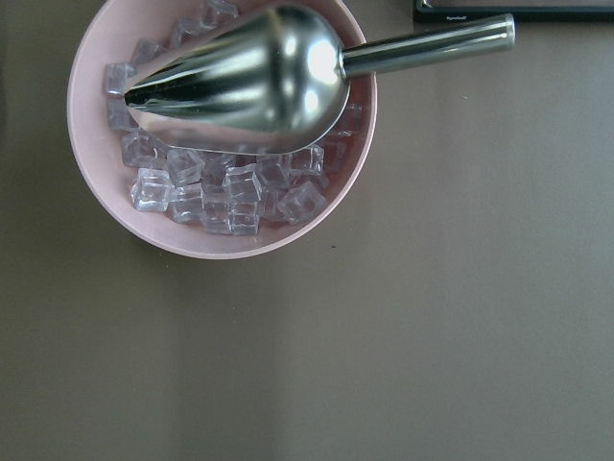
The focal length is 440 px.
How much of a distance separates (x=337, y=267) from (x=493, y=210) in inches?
5.34

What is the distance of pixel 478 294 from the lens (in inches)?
14.20

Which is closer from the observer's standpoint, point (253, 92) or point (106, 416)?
point (253, 92)

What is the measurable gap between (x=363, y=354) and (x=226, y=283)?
0.127m

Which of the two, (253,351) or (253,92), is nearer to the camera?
(253,92)

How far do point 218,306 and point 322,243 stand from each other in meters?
0.103

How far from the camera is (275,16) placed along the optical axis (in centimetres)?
26.4

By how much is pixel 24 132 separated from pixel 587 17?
19.02 inches

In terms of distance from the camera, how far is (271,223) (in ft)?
1.059

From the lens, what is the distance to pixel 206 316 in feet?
1.225

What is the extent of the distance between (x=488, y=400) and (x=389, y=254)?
0.463 feet

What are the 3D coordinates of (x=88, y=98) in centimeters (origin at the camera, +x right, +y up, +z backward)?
(-14.8, 8.8, -29.8)

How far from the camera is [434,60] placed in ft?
0.829

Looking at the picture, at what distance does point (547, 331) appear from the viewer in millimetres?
356

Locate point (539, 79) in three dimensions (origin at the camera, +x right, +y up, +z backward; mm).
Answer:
(190, 123, -363)

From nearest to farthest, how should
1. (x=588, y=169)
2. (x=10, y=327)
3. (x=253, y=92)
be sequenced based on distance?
(x=253, y=92) → (x=588, y=169) → (x=10, y=327)

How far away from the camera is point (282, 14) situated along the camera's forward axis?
0.264m

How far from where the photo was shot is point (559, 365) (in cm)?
35.5

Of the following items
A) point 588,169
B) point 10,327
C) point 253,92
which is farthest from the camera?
point 10,327

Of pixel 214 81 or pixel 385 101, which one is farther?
pixel 385 101

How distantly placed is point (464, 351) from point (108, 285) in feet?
0.991

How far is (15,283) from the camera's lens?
0.384 meters

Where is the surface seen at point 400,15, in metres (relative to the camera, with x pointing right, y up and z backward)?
(0.077, 0.179, -0.371)
